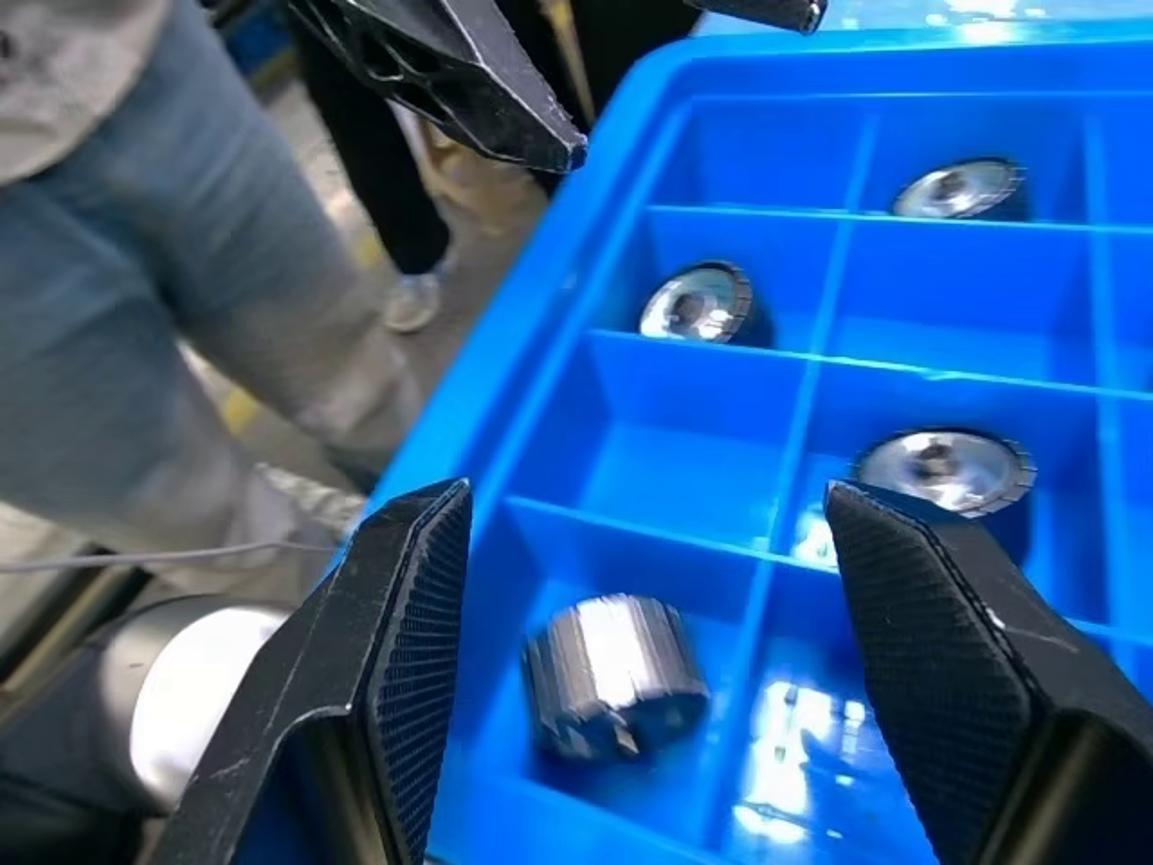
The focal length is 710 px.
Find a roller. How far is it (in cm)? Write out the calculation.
Position in the image: (615, 674)
Opposite edges: (527, 692), (698, 664)
Span in the image = sqrt((698 - 527)^2 + (692 - 664)^2) = 173 px
True span: about 3.4 cm
Distance = focal length * true span / span in the image = 710 * 3.4 / 173 = 14.0 cm
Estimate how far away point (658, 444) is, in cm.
18.6
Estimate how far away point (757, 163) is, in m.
0.213
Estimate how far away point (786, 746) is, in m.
0.137
